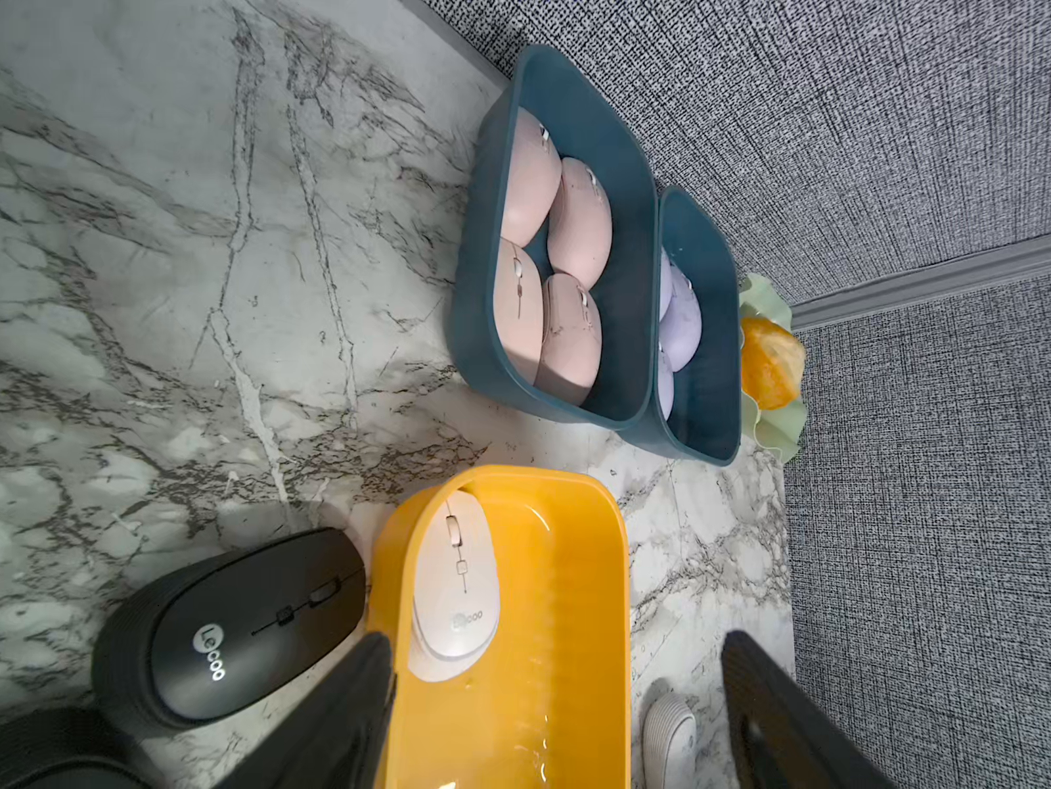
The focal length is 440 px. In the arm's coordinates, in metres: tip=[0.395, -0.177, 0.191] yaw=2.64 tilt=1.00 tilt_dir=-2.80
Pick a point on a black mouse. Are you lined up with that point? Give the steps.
Black mouse: at (234, 622)
Where the gripper would land if lowered vertically: (306, 574)
Offset right in the picture ≈ -0.026 m
Offset up in the picture ≈ -0.014 m
Picture right, in the arm's axes = (cos(yaw), sin(yaw)) = (cos(2.64), sin(2.64)) = (-0.877, 0.481)
Picture up, in the arm's axes = (-sin(yaw), cos(yaw)) = (-0.481, -0.877)
Move = offset right × picture right + offset up × picture up = -0.026 × (-0.877, 0.481) + (-0.014) × (-0.481, -0.877) = (0.030, 0.000) m
Target = tip + move = (0.395, -0.177) + (0.030, 0.000) = (0.425, -0.177) m
Length of the move = √(0.030² + 0.000²) = 0.030 m
Lined up (within 0.02 m)? 0.030 ≥ 0.02, so no
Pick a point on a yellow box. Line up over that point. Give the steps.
Yellow box: at (528, 721)
Where the gripper would land if lowered vertically: (306, 574)
Offset right in the picture ≈ 0.157 m
Offset up in the picture ≈ -0.108 m
Picture right, in the arm's axes = (cos(yaw), sin(yaw)) = (cos(2.64), sin(2.64)) = (-0.877, 0.481)
Picture up, in the arm's axes = (-sin(yaw), cos(yaw)) = (-0.481, -0.877)
Move = offset right × picture right + offset up × picture up = 0.157 × (-0.877, 0.481) + (-0.108) × (-0.481, -0.877) = (-0.086, 0.170) m
Target = tip + move = (0.395, -0.177) + (-0.086, 0.170) = (0.309, -0.007) m
Length of the move = √((-0.086)² + 0.170²) = 0.191 m
Lined up already (within 0.02 m)? 0.191 ≥ 0.02, so no
